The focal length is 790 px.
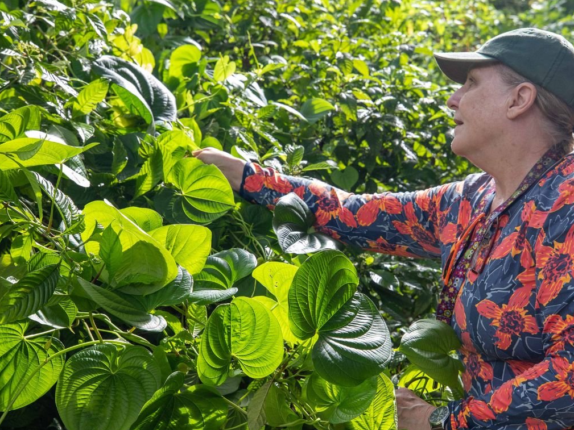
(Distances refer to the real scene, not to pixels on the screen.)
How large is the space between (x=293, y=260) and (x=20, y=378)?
0.67 meters

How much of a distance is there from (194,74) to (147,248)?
3.56 ft

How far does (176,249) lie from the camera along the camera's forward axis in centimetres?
123

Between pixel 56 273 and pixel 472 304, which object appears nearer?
pixel 56 273

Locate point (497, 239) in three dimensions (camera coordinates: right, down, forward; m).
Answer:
(0.46, 0.05, 1.72)

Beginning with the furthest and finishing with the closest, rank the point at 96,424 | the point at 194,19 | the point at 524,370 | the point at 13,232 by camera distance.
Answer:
the point at 194,19 → the point at 524,370 → the point at 13,232 → the point at 96,424

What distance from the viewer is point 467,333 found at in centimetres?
169

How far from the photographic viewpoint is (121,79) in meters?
1.73

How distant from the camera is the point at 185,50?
212 cm

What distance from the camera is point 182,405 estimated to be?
1194 mm

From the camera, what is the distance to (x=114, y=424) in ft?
3.59

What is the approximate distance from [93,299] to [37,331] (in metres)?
0.25

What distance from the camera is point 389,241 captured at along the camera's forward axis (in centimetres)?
206

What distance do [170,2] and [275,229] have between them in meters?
0.99

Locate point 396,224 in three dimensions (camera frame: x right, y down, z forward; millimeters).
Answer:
(286, 24, 2048)

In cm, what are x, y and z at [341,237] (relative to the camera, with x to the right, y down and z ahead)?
(14, 6, 203)

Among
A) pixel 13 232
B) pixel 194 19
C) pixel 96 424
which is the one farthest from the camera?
pixel 194 19

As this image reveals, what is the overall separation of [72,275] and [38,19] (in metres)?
0.91

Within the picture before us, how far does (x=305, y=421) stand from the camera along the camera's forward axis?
124cm

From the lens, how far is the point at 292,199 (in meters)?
1.84

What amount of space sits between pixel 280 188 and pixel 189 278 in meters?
0.76

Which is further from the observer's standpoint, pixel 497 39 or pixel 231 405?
pixel 497 39
